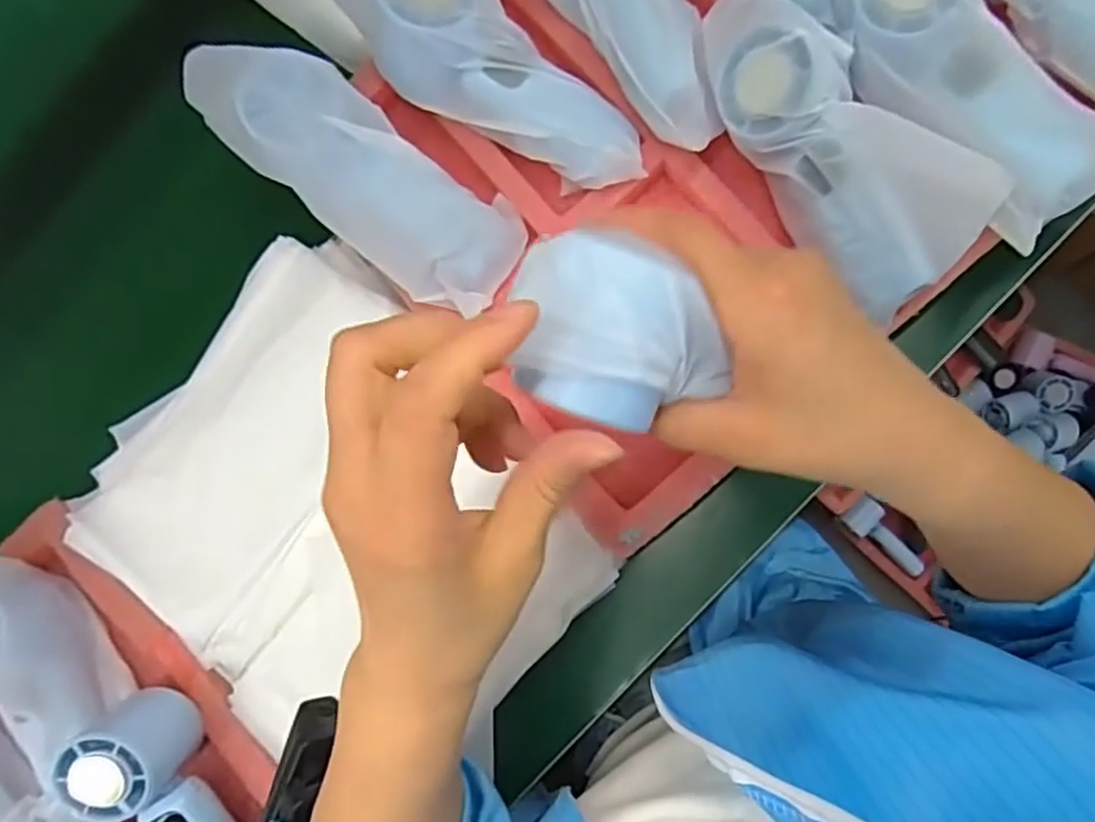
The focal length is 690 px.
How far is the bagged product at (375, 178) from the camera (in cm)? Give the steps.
Endpoints: (191, 48), (496, 293)
Actual size ≈ 22.2 cm
Size in pixels = √((496 - 191)² + (293 - 48)²) = 391 px
Depth = focal length × actual size / size in pixels = 690 × 22.2 / 391 = 39.2 cm
